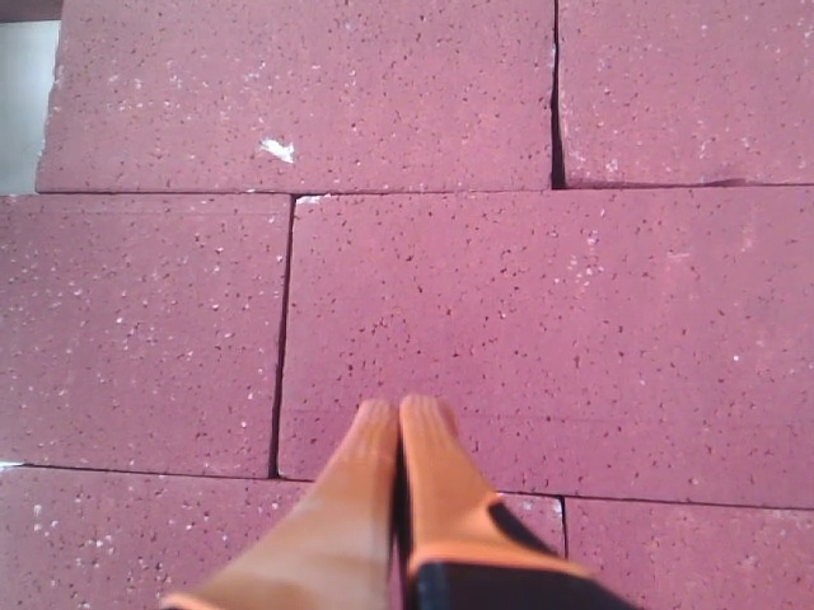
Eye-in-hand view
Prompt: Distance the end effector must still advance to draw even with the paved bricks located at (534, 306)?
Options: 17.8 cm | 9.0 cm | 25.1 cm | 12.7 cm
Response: 12.7 cm

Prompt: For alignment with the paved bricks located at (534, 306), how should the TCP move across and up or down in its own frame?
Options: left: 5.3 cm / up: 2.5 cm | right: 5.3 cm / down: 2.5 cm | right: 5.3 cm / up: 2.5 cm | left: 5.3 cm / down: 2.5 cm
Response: right: 5.3 cm / down: 2.5 cm

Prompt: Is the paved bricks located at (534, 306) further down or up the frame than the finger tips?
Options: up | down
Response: up

